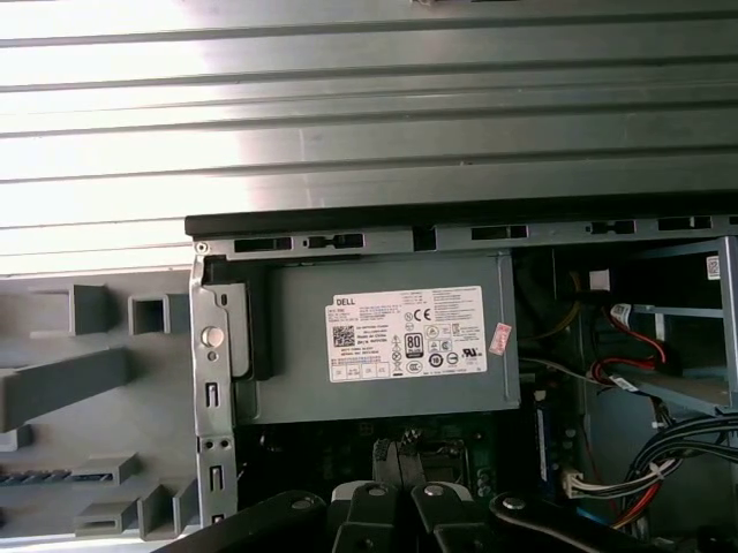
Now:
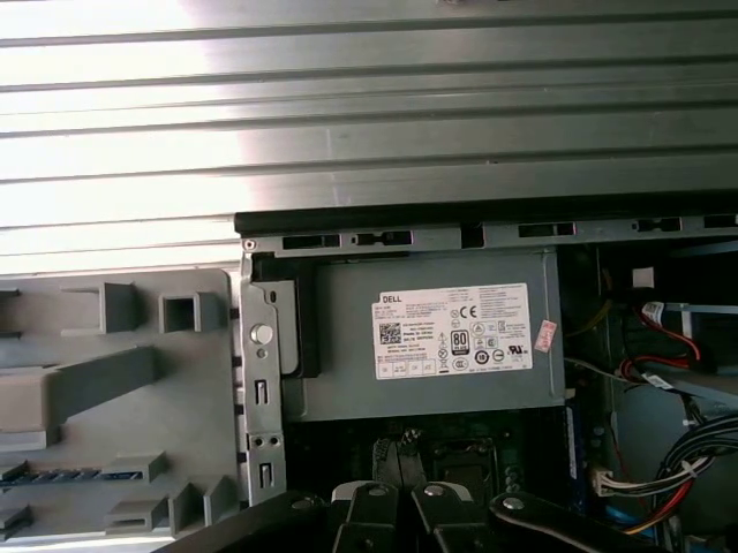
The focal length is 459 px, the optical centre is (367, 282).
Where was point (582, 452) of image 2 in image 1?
[553, 454]
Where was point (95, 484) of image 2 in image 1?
[65, 485]
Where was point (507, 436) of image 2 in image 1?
[479, 437]
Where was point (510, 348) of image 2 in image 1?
[464, 351]
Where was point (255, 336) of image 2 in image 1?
[206, 339]
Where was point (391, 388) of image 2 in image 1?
[345, 391]
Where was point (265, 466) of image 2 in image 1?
[216, 468]
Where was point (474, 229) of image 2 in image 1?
[426, 232]
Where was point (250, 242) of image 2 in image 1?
[202, 245]
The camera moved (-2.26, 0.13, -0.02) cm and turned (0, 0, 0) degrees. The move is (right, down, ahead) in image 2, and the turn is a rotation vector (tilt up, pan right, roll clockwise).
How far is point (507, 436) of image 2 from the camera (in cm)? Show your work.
Match in image 1: (479, 437)
Lens distortion: small
Corrected for the turn = (479, 437) rotated by (0, 0, 0) degrees = (479, 437)
Disparity in x = 479 − 507 = -28 px
Pixels from centre = 479 − 367 = 112 px
Depth = (focal length × move right − pixels from centre × move ahead) ÷ disparity = (459 × (-2.26) − 112 × (-0.02)) ÷ (-28) = (-1037.34 − (-2.24)) ÷ (-28) = -1035.1 ÷ (-28) = 37.0 cm
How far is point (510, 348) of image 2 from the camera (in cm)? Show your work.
Match in image 1: (464, 351)
Lens distortion: small
Corrected for the turn = (464, 351) rotated by (0, 0, 0) degrees = (464, 351)
Disparity in x = 464 − 510 = -46 px
Pixels from centre = 464 − 367 = 97 px
Depth = (focal length × move right − pixels from centre × move ahead) ÷ disparity = (459 × (-2.26) − 97 × (-0.02)) ÷ (-46) = (-1037.34 − (-1.94)) ÷ (-46) = -1035.4 ÷ (-46) = 22.5 cm
